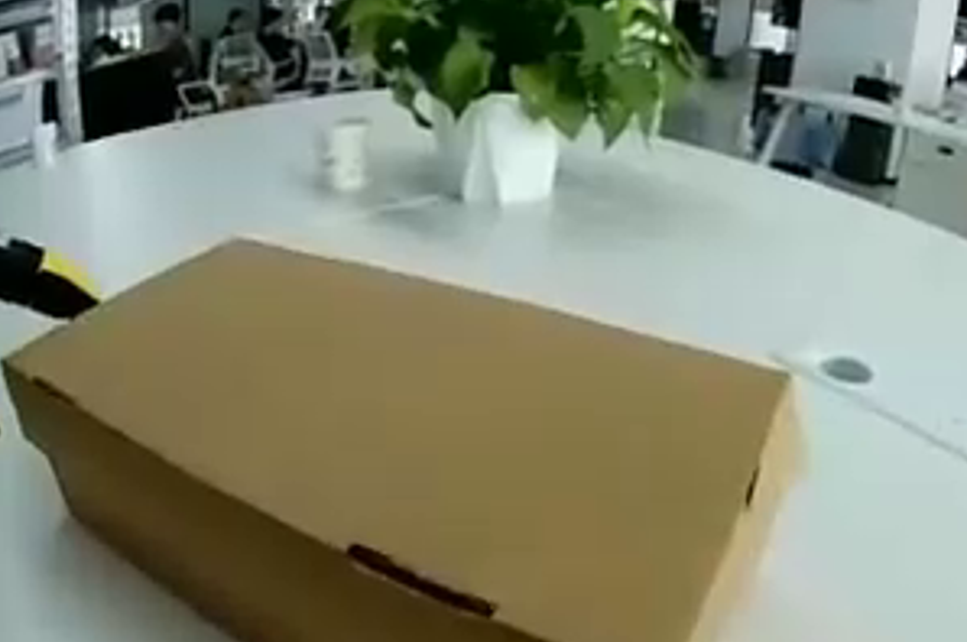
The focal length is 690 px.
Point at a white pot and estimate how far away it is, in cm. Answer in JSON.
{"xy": [494, 147], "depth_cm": 69.5}
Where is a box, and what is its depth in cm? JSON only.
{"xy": [472, 510], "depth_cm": 17.5}
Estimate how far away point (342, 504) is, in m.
0.173
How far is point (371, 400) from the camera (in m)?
0.215
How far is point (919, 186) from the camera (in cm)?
275.5
